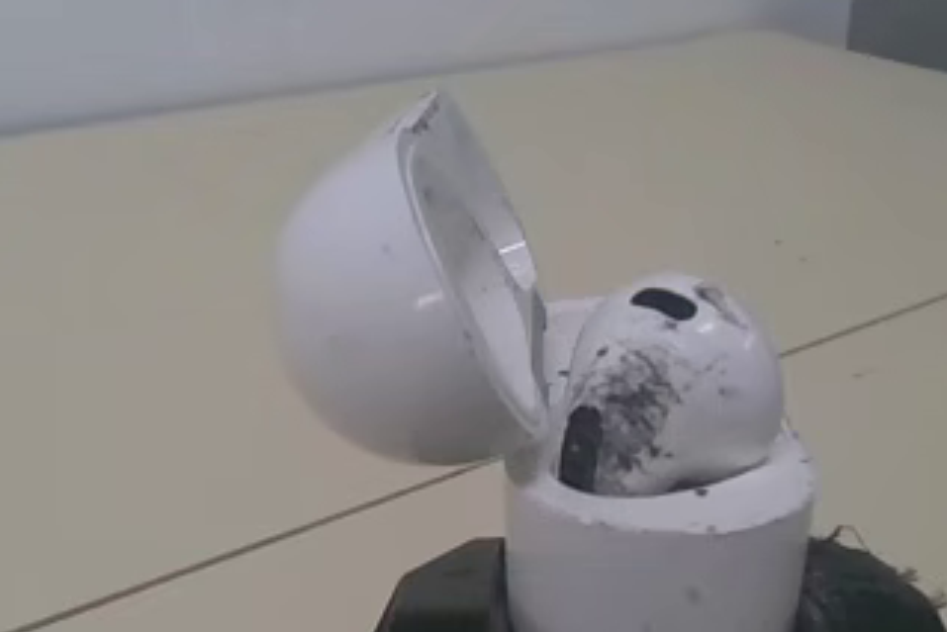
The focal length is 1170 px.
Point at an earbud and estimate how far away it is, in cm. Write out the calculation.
Pixel: (672, 396)
Opposite edges: (568, 384), (782, 384)
Size in pixels = 782 - 568 = 214 px
True size ≈ 1.4 cm
Distance from the camera = focal length × true size / size in pixels = 1170 × 1.4 / 214 = 7.7 cm
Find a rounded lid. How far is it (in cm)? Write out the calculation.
Pixel: (408, 277)
Opposite edges: (361, 145), (452, 464)
Size in pixels = √((452 - 361)² + (464 - 145)²) = 332 px
True size ≈ 2.0 cm
Distance from the camera = focal length × true size / size in pixels = 1170 × 2.0 / 332 = 7.0 cm
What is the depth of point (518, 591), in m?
0.08
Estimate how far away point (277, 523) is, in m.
0.29
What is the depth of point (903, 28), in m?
0.88
